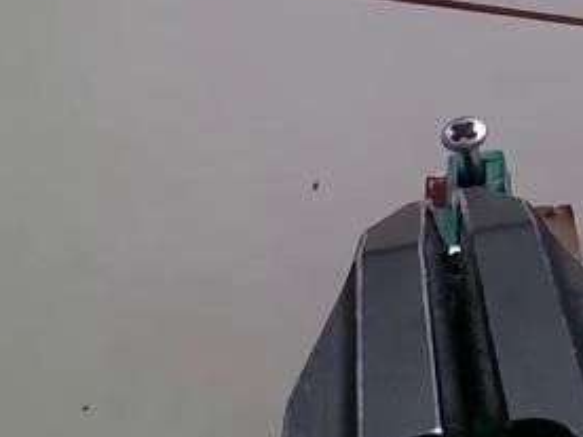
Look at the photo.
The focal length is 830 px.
Measured from the camera, the spot at pixel 328,387 is 6.9 cm away.
distance from the screw at pixel 465,134 to the spot at pixel 486,340 is roughly 4.0 cm
The real-world distance between the spot at pixel 569,294 and the small green block at pixel 474,178 is approximately 3.2 cm.
In terms of distance to the camera, between the spot at pixel 482,431 and the small green block at pixel 474,178 the larger belongs to the small green block at pixel 474,178.
The screw at pixel 465,134 appears at a camera distance of 10.4 cm.
